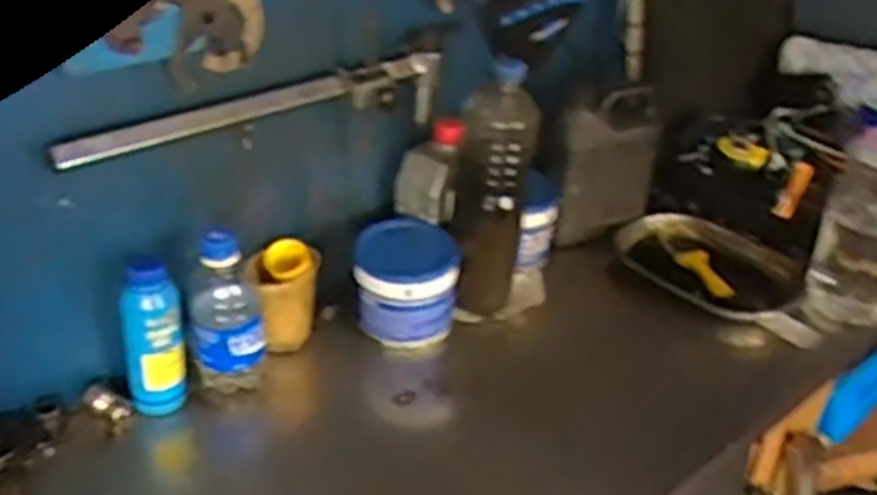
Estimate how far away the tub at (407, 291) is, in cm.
94.4
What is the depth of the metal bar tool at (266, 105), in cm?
83.6
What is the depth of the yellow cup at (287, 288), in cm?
90.6
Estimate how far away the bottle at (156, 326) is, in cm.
82.3
